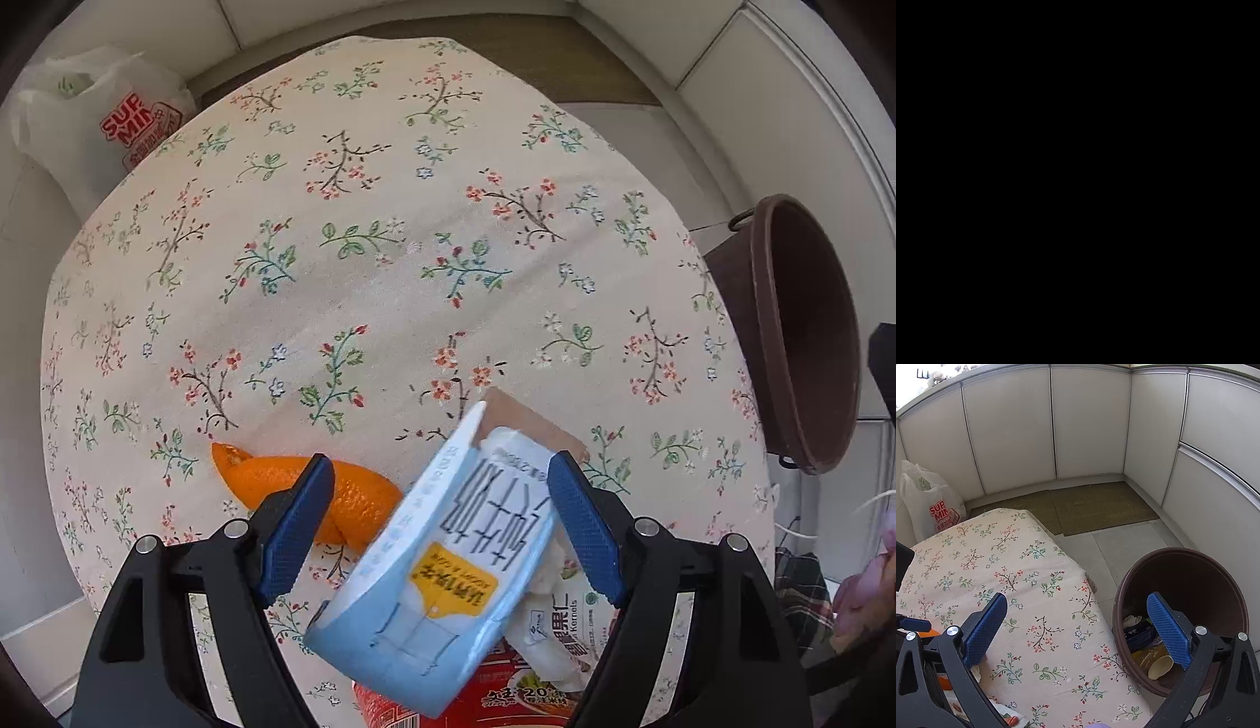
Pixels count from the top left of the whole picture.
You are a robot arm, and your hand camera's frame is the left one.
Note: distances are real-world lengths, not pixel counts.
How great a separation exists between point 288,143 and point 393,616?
255mm

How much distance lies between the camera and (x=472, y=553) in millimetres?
98

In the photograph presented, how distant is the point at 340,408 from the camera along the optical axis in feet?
0.534

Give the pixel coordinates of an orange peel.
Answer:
(288, 478)

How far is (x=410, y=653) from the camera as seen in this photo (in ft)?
0.259

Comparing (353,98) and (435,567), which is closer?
(435,567)

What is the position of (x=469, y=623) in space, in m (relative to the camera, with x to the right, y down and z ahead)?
(0.008, 0.079, 0.087)

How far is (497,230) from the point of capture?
0.173 m

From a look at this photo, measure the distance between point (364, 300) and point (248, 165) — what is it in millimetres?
133

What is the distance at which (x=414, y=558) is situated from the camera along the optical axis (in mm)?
93

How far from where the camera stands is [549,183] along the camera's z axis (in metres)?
0.178

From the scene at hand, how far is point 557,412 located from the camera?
0.167 m

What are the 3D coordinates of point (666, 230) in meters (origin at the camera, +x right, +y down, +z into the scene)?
(0.150, -0.093, 0.182)

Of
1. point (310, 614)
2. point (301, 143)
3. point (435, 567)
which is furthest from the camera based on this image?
point (301, 143)

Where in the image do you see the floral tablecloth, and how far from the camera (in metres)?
[364,252], 0.169 metres

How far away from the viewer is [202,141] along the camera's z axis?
171 mm

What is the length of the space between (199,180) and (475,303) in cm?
21.1

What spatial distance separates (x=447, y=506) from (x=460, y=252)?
0.123m

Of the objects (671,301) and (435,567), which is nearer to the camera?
(435,567)
